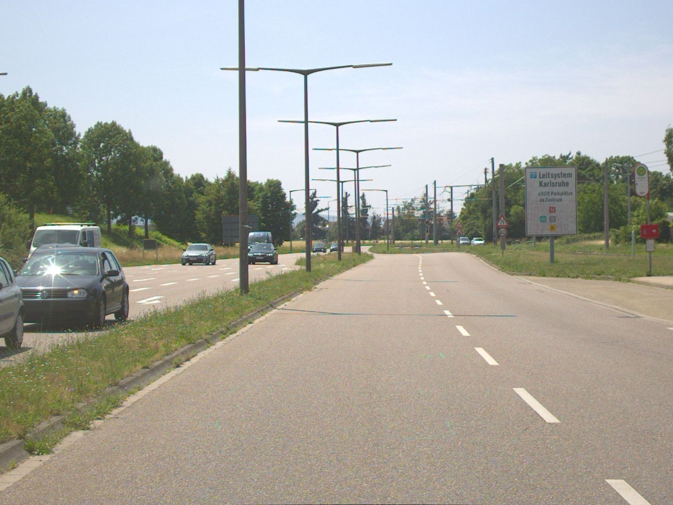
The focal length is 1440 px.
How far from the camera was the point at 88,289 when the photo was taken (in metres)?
24.8

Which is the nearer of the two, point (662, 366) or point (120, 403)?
point (120, 403)

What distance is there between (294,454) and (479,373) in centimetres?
686

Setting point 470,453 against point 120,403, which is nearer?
point 470,453

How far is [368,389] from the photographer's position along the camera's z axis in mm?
15141

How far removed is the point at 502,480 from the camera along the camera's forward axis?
9.34m

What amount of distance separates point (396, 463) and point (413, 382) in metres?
5.80

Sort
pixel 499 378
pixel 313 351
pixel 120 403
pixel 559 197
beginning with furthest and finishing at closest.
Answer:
pixel 559 197
pixel 313 351
pixel 499 378
pixel 120 403

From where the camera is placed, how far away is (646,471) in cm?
968

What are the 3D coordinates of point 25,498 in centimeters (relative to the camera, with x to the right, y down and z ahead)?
(-186, 146, 866)

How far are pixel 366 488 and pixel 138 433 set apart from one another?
3123 millimetres

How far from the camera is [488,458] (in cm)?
1033

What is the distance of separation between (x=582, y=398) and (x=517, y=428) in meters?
2.36

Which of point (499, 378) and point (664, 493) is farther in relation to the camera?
point (499, 378)

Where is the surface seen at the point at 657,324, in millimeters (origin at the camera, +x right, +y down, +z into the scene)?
(6326, 1409, 28311)

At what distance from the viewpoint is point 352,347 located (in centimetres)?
2135

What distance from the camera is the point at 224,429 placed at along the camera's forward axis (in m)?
12.0

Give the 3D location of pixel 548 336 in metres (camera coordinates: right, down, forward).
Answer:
(3.59, 1.41, 24.40)

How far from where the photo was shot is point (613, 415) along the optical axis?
13.0m

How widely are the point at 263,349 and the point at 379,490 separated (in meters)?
11.9

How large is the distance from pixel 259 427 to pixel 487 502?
3824 millimetres

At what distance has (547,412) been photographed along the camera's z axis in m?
13.1

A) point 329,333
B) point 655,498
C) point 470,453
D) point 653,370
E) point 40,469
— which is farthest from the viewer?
point 329,333
